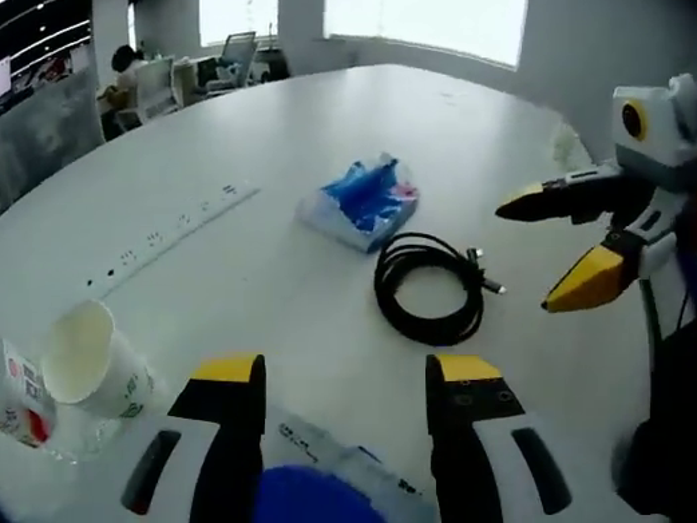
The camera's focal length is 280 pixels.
Operator: For the long white power strip to have a smaller x coordinate than the blue tissue pack, which way must the x-axis increase across the image: left or right?
A. left
B. right
Robot: B.
Operator: In image coordinates where x increases rightward, what sign, positive or negative, does the horizontal displacement from the blue tissue pack to the long white power strip have?
A. negative
B. positive
Robot: A.
